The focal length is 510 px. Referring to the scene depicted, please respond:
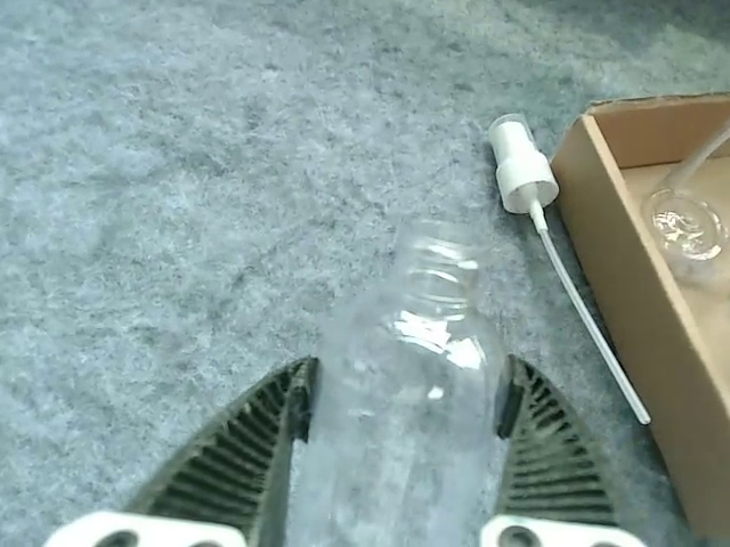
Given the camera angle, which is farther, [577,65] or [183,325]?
[577,65]

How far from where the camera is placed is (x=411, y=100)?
0.800 feet

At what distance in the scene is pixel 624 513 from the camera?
8.0 cm

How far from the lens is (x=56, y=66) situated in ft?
0.756

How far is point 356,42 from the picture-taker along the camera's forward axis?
0.842 feet

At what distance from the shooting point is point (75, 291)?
0.188 metres

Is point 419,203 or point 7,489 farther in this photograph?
point 419,203

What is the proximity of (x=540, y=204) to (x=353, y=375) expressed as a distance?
121 mm

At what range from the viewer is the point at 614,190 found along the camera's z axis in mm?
185

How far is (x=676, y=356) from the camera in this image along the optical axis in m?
0.166

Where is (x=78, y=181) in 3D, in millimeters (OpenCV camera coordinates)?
(-120, -37, 207)

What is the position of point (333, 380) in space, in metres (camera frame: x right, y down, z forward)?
(-0.011, 0.027, 0.130)

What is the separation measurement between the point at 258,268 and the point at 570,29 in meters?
0.214

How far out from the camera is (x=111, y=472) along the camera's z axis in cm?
16.4

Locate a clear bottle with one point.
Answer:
[405,342]

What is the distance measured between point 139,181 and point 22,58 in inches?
3.53

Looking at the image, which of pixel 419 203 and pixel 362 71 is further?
pixel 362 71

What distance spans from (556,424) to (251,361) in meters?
0.114
